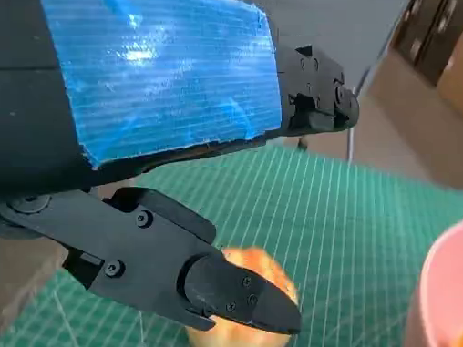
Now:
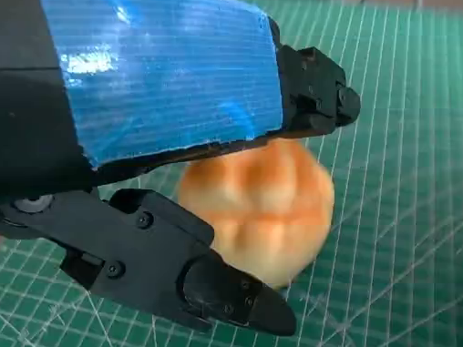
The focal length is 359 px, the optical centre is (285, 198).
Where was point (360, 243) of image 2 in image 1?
[312, 342]
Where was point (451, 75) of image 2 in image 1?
[377, 216]
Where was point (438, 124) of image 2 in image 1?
[368, 253]
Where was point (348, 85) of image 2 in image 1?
[304, 216]
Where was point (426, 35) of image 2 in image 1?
[360, 184]
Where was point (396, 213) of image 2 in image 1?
[338, 320]
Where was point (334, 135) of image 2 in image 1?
[293, 255]
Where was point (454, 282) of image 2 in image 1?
out of view
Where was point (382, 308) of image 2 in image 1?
out of view
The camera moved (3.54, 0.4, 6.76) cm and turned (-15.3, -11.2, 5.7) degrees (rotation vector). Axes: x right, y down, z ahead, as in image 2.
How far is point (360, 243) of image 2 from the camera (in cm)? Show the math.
Same point in image 1: (312, 342)
Lens distortion: small
With the camera's turn undone = (312, 342) rotated by (15.3, 11.2, -5.7) degrees = (390, 236)
Disparity in x = 390 - 360 = 30 px
Pixels from centre = 390 - 285 = 105 px
Depth = (focal length · move right - pixels from centre · move ahead) / disparity = (359 · 3.54 - 105 · 6.76) / 30 = (1270.86 - 709.8) / 30 = 561.06 / 30 = 18.7 cm
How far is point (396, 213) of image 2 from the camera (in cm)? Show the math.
Same point in image 1: (338, 320)
Lens distortion: small
With the camera's turn undone = (338, 320) rotated by (15.3, 11.2, -5.7) degrees = (416, 214)
Disparity in x = 416 - 396 = 20 px
Pixels from centre = 416 - 285 = 131 px
Depth = (focal length · move right - pixels from centre · move ahead) / disparity = (359 · 3.54 - 131 · 6.76) / 20 = (1270.86 - 885.56) / 20 = 385.3 / 20 = 19.3 cm
